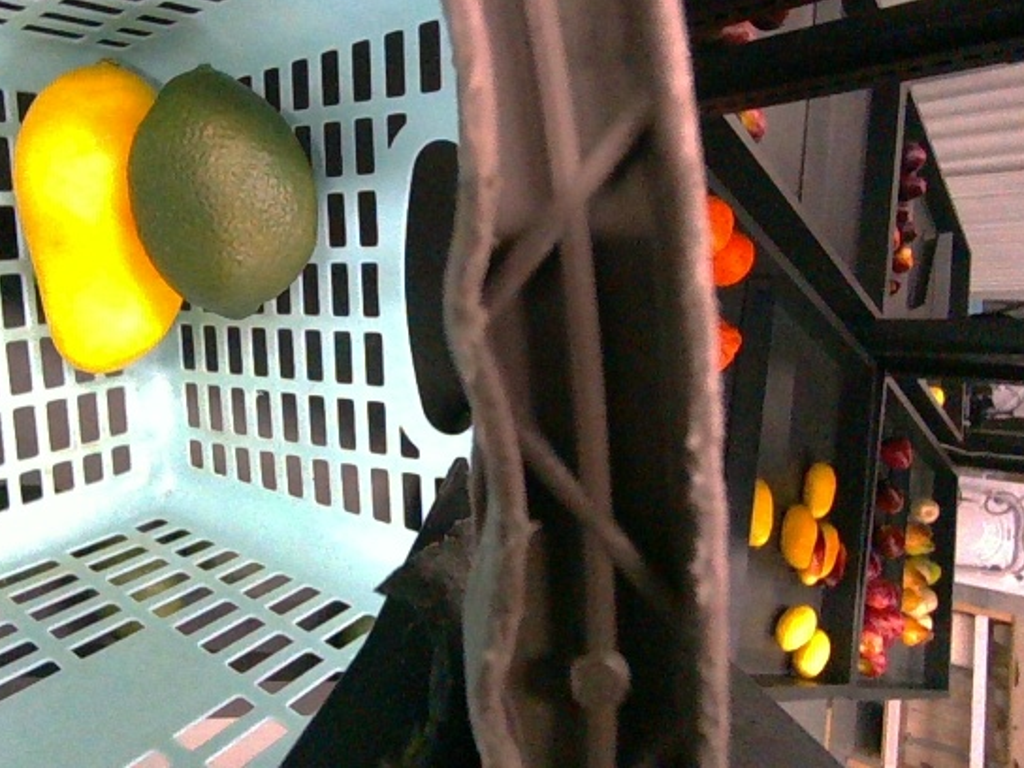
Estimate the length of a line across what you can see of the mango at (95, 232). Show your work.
True size: about 10.9 cm
Endpoints: (75, 70), (114, 372)
Apparent size = sqrt((114 - 75)^2 + (372 - 70)^2) = 305 px
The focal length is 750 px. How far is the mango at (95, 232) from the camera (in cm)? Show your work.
Distance = focal length * true size / apparent size = 750 * 10.9 / 305 = 26.8 cm
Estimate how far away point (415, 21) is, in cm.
24.2
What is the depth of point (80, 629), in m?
0.258
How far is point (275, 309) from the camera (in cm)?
30.3
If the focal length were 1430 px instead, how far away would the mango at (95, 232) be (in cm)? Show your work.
Distance = focal length * true size / apparent size = 1430 * 10.9 / 305 = 51.1 cm
